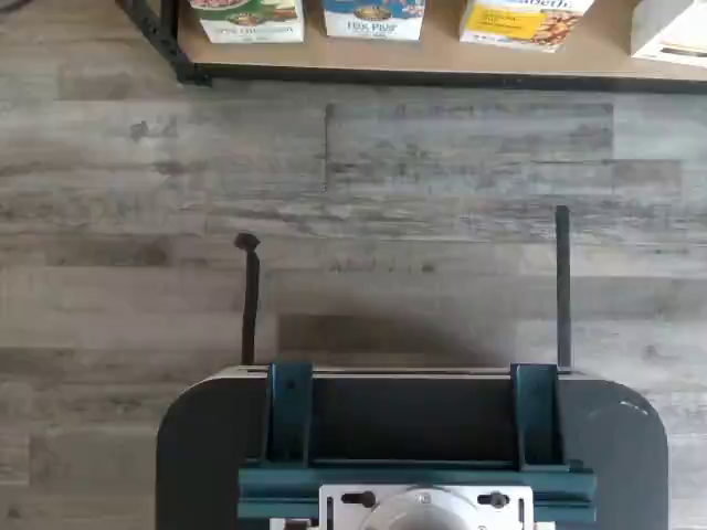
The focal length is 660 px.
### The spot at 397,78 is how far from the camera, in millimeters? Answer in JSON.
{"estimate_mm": 952}

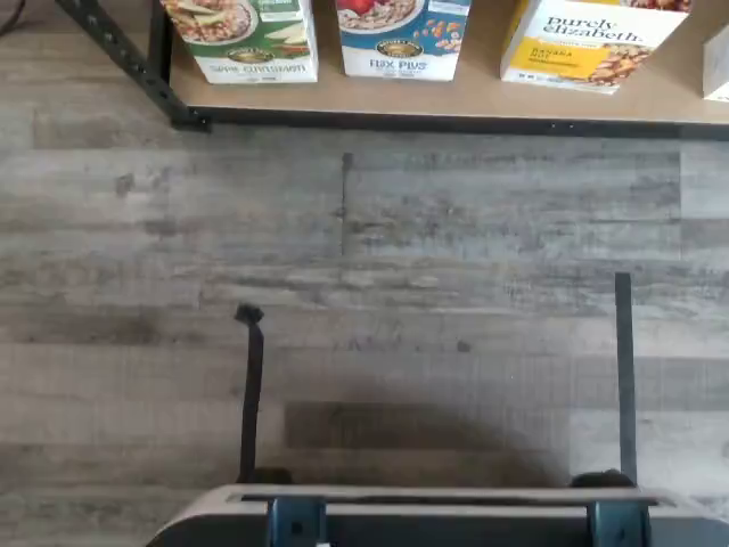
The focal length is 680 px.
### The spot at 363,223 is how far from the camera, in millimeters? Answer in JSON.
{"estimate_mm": 868}

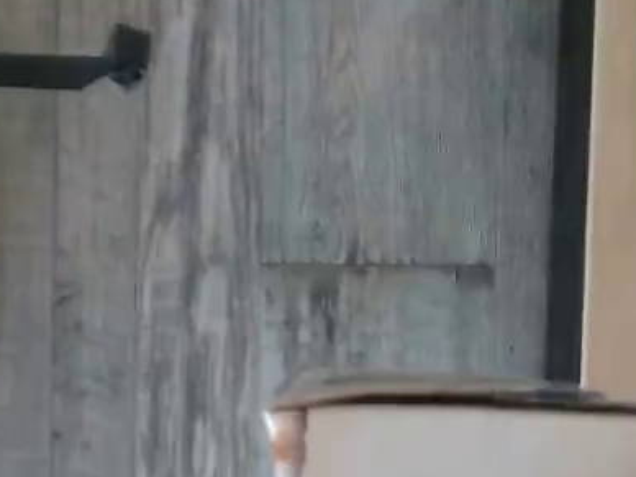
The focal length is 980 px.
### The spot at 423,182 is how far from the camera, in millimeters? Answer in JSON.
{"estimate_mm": 558}

